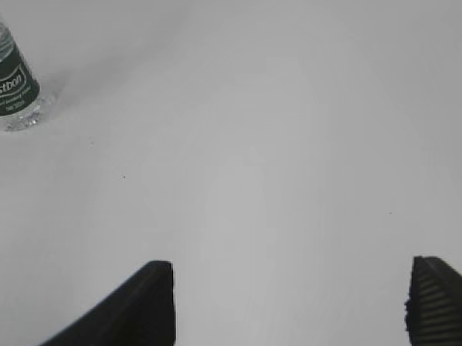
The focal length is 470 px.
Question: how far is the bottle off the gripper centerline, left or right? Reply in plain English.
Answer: My estimate is 250 millimeters left.

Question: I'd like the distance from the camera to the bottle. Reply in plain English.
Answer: The camera is 446 millimeters from the bottle.

